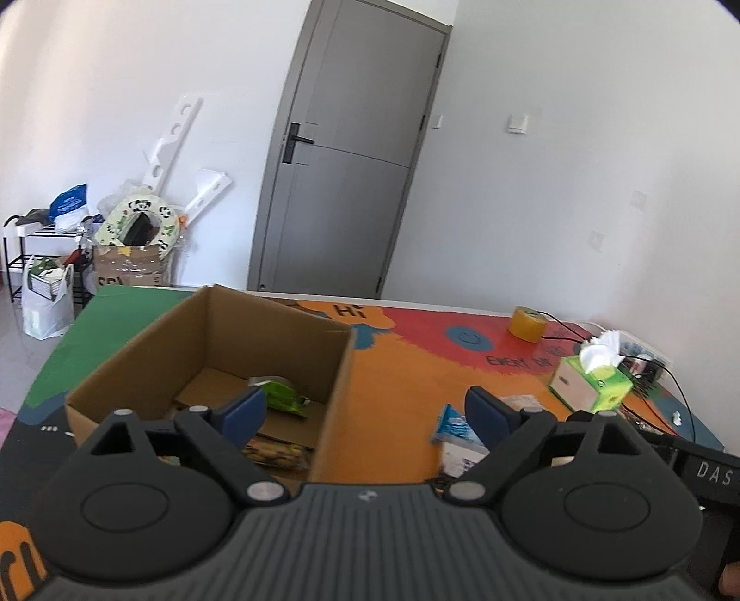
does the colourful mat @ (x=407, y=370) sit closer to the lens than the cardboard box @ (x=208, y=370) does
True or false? False.
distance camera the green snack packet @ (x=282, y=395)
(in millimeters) The z-distance from the camera to the green snack packet @ (x=282, y=395) is 308 millimeters.
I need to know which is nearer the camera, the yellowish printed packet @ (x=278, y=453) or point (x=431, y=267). Of point (x=431, y=267) and the yellowish printed packet @ (x=278, y=453), the one nearer the lens is the yellowish printed packet @ (x=278, y=453).
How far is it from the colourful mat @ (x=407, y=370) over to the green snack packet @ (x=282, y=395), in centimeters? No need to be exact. The straight-line distance between the colourful mat @ (x=407, y=370) and the green snack packet @ (x=282, y=395) is 20 centimeters.
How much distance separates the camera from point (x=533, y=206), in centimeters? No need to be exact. Measured from the camera, point (x=533, y=206) is 112 centimeters away.
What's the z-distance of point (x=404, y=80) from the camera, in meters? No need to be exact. In camera coordinates, point (x=404, y=80) has a depth of 1.69 meters.
